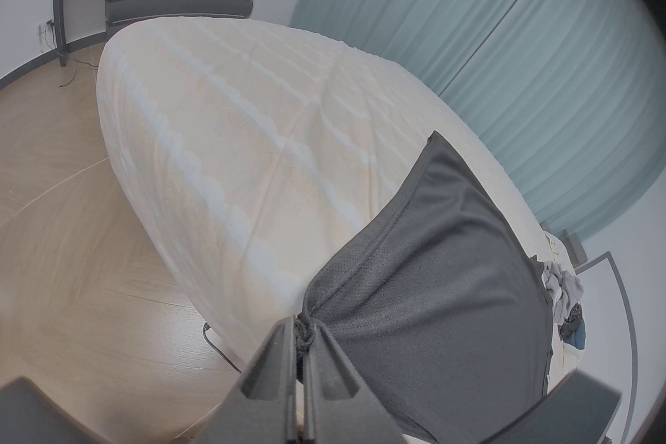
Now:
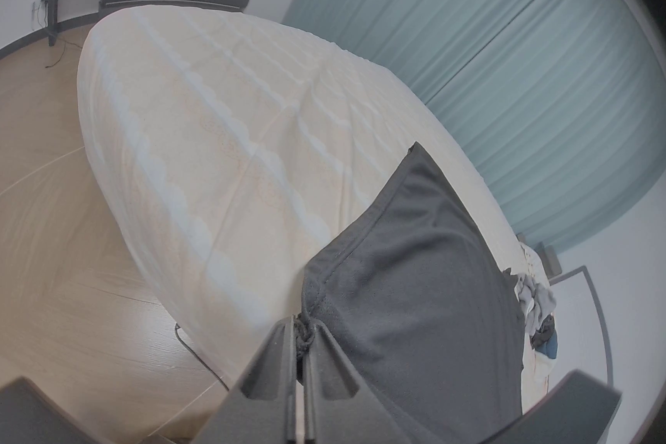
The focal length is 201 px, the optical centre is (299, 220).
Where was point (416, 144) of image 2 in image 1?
[435, 133]
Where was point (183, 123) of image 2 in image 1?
[213, 120]
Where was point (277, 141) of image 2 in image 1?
[304, 134]
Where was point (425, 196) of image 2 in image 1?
[448, 183]
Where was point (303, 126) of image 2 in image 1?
[326, 119]
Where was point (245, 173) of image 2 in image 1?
[278, 164]
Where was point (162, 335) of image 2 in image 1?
[191, 338]
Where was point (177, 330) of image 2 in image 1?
[206, 332]
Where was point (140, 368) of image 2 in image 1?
[168, 371]
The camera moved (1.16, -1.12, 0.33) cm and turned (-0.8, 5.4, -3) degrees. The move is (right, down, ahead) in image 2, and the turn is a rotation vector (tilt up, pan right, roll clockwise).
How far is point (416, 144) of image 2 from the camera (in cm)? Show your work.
Same point in image 1: (435, 133)
Lens distortion: too large to triangulate
Depth ≈ 34.0 cm
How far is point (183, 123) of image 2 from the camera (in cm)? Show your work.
Same point in image 1: (213, 120)
Lens distortion: too large to triangulate
Depth ≈ 13.8 cm
